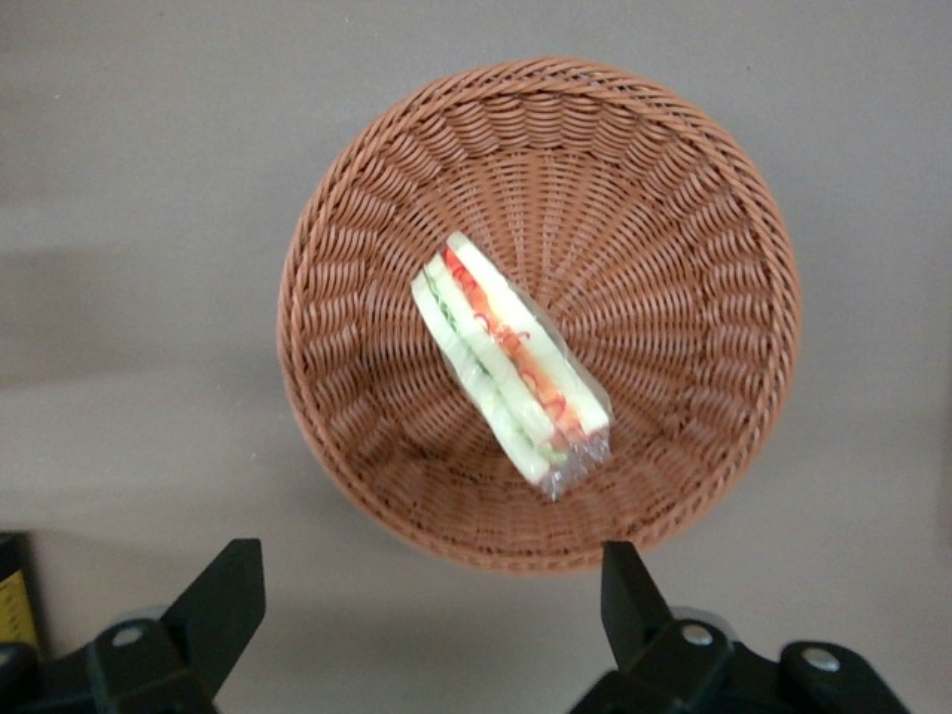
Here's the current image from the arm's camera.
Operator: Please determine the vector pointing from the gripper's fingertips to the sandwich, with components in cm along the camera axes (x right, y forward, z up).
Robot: (2.8, 12.3, 5.3)
